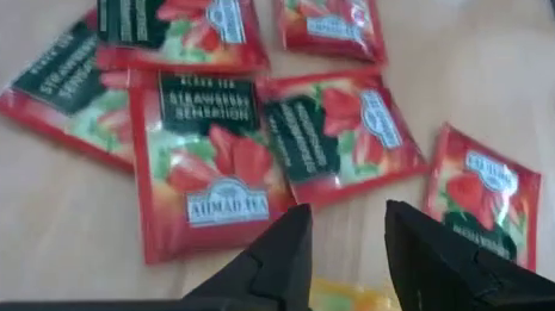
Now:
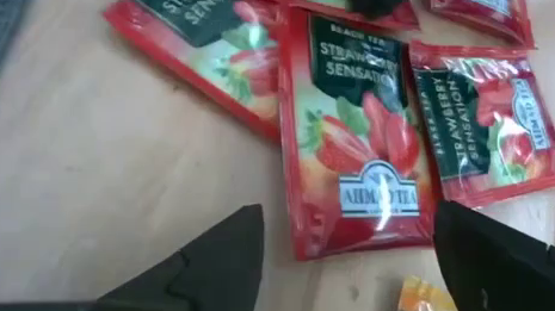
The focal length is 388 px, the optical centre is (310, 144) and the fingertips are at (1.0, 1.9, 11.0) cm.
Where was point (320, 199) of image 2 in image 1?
[170, 216]
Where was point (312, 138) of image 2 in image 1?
[163, 170]
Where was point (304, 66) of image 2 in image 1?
[157, 114]
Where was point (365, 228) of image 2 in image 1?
[212, 233]
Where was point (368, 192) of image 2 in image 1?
[215, 205]
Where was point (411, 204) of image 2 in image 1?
[260, 209]
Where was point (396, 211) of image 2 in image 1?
[245, 217]
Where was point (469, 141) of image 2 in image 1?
[317, 151]
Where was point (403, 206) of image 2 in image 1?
[252, 212]
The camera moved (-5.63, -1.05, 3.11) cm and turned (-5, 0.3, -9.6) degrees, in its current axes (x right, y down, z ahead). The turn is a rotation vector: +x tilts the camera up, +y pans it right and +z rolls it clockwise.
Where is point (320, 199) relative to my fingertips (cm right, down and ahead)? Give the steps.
In image 1: (170, 216)
Lens distortion: small
Corrected for the turn = (170, 216) rotated by (5, -0.3, 9.6) degrees = (162, 158)
Shift in x = 162 - 320 = -158 px
Pixels from centre = 162 - 310 = -148 px
Depth = (focal length × move right - pixels from centre × move ahead) / shift = (388 × (-5.63) - (-148) × 3.11) / (-158) = (-2184.44 - (-460.28)) / (-158) = -1724.16 / (-158) = 10.9 cm
Right of the camera = (x - centre x) × depth / focal length = (320 - 310) × 10.9 / 388 = 0.3 cm
Down from the camera = (y - centre y) × depth / focal length = (199 - 144) × 10.9 / 388 = 1.5 cm
From the fingertips = (right, down, depth) - fingertips = (0.3, 1.5, 10.9) - (1.0, 1.9, 11.0) = (-0.7, -0.4, -0.1) cm
Between the fingers? yes
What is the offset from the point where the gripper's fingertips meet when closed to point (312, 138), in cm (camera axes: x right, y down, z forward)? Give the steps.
In image 1: (163, 170)
Lens distortion: small
Corrected for the turn = (163, 170) rotated by (5, -0.3, 9.6) degrees = (161, 111)
Shift in x = 161 - 312 = -151 px
Pixels from centre = 161 - 310 = -149 px
Depth = (focal length × move right - pixels from centre × move ahead) / shift = (388 × (-5.63) - (-149) × 3.11) / (-151) = (-2184.44 - (-463.39)) / (-151) = -1721.05 / (-151) = 11.4 cm
Right of the camera = (x - centre x) × depth / focal length = (312 - 310) × 11.4 / 388 = 0.1 cm
Down from the camera = (y - centre y) × depth / focal length = (138 - 144) × 11.4 / 388 = -0.2 cm
From the fingertips = (right, down, depth) - fingertips = (0.1, -0.2, 11.4) - (1.0, 1.9, 11.0) = (-0.9, -2.1, 0.4) cm
Between the fingers? no
